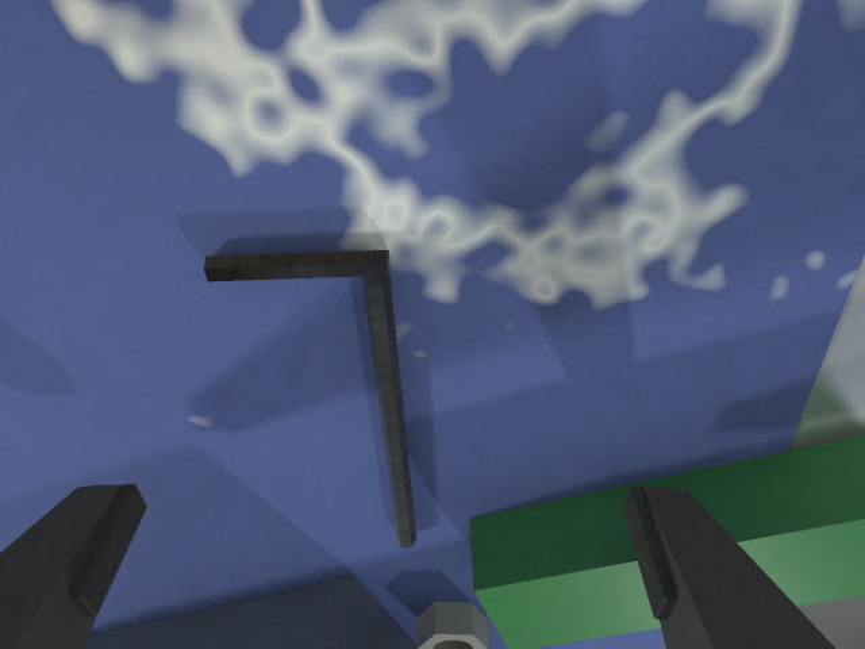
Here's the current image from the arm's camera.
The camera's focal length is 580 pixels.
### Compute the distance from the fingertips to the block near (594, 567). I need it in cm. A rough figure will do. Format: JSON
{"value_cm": 4}

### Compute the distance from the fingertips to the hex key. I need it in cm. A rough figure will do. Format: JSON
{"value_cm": 3}

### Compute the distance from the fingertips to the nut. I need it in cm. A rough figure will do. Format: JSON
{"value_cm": 6}

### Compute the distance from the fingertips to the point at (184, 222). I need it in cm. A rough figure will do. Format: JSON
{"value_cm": 6}

